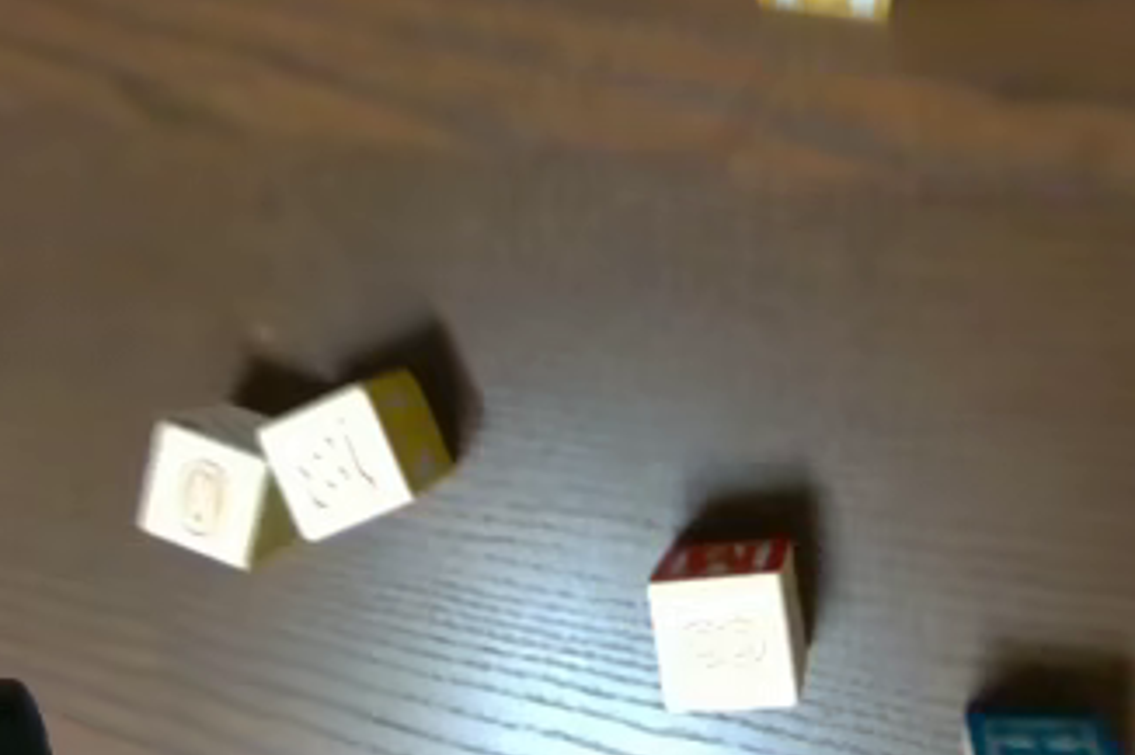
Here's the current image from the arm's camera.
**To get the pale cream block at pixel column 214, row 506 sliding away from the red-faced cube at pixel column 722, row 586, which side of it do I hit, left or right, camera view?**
right

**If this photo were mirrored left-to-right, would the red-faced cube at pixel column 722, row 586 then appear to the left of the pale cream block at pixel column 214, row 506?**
yes

